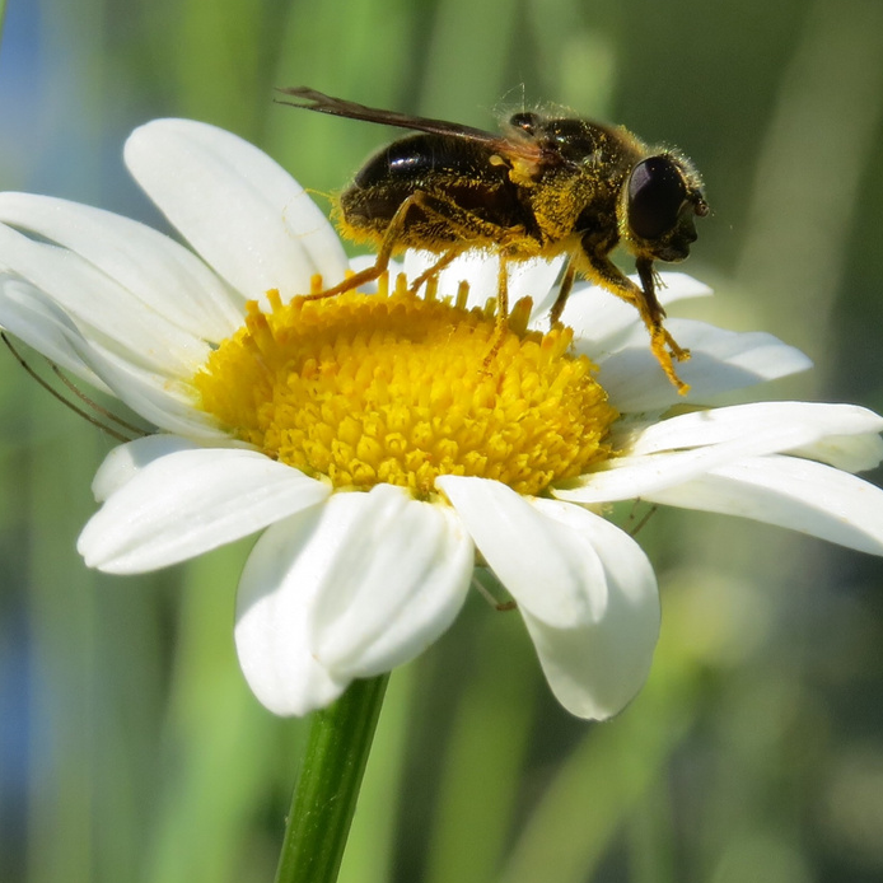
Prompt: Where along the depth axis is the white petal at column 725, row 445, counting from the camera?
A: 4.7 cm
B: 7.9 cm
Response: B

Prompt: How far is the white petal at column 725, row 445 located from the white daisy flower at column 389, row 426?
Response: 1.1 cm

